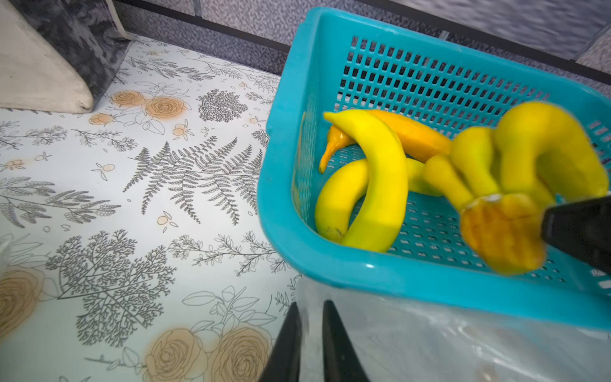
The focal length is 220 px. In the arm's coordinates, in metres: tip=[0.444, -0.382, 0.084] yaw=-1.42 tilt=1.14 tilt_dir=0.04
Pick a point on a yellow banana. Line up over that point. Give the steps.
Yellow banana: pixel (542, 142)
Going straight down, the gripper lands at: (309, 311)
Gap right in the picture ~ 0.120 m
Gap up in the picture ~ 0.073 m
Picture right, in the arm's axes = (cos(yaw), sin(yaw)) = (cos(-1.42), sin(-1.42)) = (0.150, -0.989)
Picture up, in the arm's axes = (-sin(yaw), cos(yaw)) = (0.989, 0.150)
Move = gap right * picture right + gap up * picture up = 0.120 * (0.150, -0.989) + 0.073 * (0.989, 0.150) = (0.090, -0.108) m
New position = tip + move = (0.444, -0.382) + (0.090, -0.108) = (0.534, -0.490) m
Length of the move = sqrt(0.090**2 + (-0.108)**2) = 0.141 m
Lined up before the move (within 0.02 m)? 0.141 >= 0.02, so no
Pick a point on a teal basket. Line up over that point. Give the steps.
Teal basket: pixel (359, 62)
Going straight down, the gripper lands at: (309, 311)
Gap right in the picture ~ 0.060 m
Gap up in the picture ~ 0.241 m
Picture right, in the arm's axes = (cos(yaw), sin(yaw)) = (cos(-1.42), sin(-1.42)) = (0.150, -0.989)
Picture up, in the arm's axes = (-sin(yaw), cos(yaw)) = (0.989, 0.150)
Move = gap right * picture right + gap up * picture up = 0.060 * (0.150, -0.989) + 0.241 * (0.989, 0.150) = (0.247, -0.023) m
New position = tip + move = (0.444, -0.382) + (0.247, -0.023) = (0.691, -0.405) m
Length of the move = sqrt(0.247**2 + (-0.023)**2) = 0.248 m
Lined up before the move (within 0.02 m)? 0.248 >= 0.02, so no
